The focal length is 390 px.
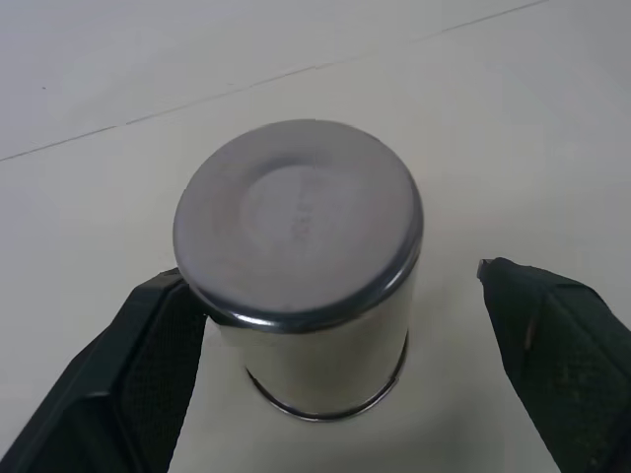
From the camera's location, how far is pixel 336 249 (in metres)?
0.069

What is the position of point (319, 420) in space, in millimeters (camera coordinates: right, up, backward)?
(1, -49, -104)

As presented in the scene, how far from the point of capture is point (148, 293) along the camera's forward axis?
2.84 inches

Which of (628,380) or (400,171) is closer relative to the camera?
(628,380)

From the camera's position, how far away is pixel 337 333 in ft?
0.222

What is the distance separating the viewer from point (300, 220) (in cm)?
7.3

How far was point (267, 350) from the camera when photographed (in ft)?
0.244

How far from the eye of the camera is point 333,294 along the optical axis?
65 millimetres

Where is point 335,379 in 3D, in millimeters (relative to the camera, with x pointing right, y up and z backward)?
(5, -33, -89)

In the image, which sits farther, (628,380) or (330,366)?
(330,366)

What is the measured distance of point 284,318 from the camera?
0.213 feet

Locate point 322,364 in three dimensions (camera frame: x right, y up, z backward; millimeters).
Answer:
(2, -26, -79)

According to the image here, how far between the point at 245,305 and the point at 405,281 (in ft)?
0.095

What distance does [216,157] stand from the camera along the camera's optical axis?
0.085 metres

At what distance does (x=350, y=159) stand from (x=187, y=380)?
5.4cm

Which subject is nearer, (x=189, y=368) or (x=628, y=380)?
(x=628, y=380)

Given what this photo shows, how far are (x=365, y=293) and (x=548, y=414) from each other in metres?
0.041

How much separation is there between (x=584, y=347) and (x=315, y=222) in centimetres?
4.9

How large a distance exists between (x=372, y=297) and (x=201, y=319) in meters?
0.038

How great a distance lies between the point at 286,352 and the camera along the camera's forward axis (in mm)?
74
